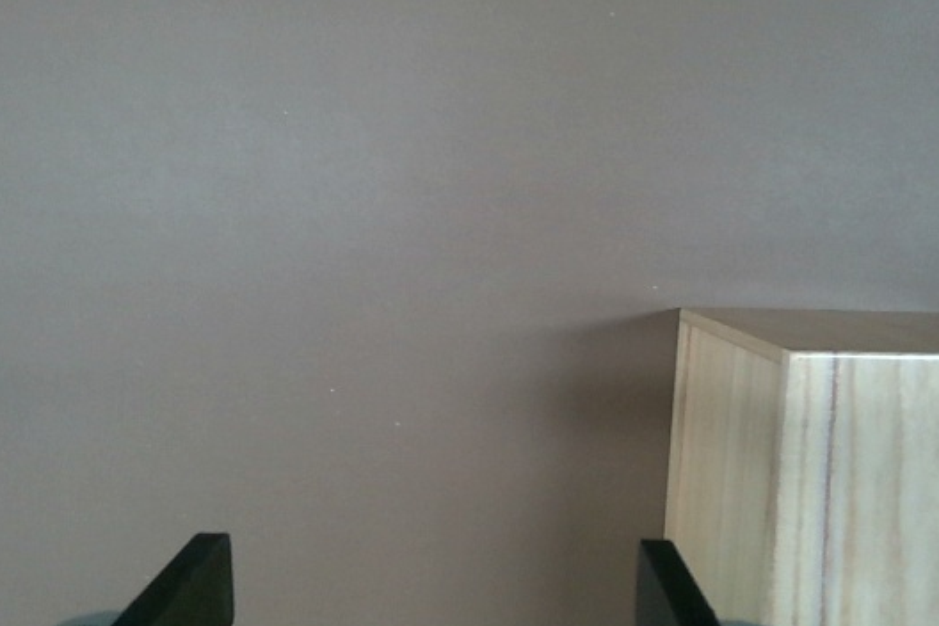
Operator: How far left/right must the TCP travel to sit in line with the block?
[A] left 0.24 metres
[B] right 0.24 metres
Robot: [B] right 0.24 metres
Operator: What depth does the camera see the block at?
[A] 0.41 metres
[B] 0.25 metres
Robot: [A] 0.41 metres
